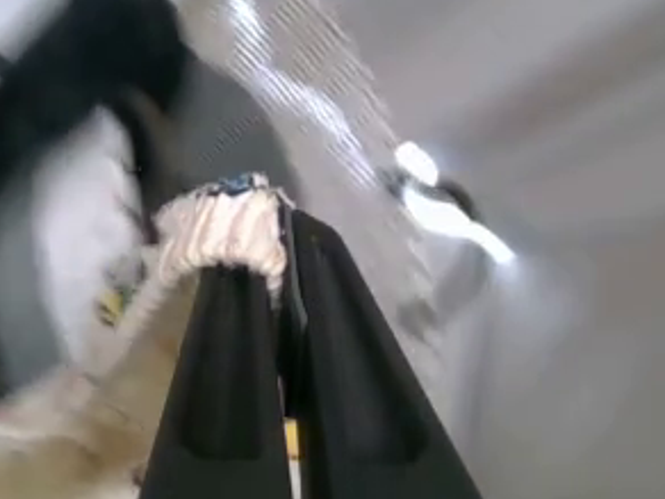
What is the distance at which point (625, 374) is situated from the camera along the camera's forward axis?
122.7cm

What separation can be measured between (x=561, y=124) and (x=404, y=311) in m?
0.694

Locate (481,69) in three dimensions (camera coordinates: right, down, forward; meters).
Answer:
(0.226, -0.283, 1.204)

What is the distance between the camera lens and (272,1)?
28.76 inches

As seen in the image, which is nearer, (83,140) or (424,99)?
(83,140)

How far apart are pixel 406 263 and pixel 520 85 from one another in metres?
0.625

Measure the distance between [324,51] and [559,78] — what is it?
0.575 meters

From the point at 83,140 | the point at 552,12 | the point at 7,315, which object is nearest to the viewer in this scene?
the point at 83,140

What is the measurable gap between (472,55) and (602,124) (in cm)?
24.2

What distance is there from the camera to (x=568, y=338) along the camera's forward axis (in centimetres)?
132.8

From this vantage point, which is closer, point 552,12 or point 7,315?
point 7,315

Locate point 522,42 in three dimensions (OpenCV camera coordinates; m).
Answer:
(0.275, -0.308, 1.150)

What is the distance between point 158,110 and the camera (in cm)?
50.1

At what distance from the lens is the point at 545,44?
1.142m

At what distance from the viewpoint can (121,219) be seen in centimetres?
50.1

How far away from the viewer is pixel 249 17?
75.6 cm

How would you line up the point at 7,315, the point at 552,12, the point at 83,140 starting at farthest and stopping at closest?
the point at 552,12, the point at 7,315, the point at 83,140

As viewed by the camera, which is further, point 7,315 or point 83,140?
point 7,315

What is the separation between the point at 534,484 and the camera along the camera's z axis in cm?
121.0

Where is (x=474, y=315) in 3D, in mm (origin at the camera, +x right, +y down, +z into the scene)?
(268, 126, 1495)

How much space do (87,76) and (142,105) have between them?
0.149 feet

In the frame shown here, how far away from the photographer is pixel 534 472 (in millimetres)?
1220

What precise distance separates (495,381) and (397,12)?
657 mm
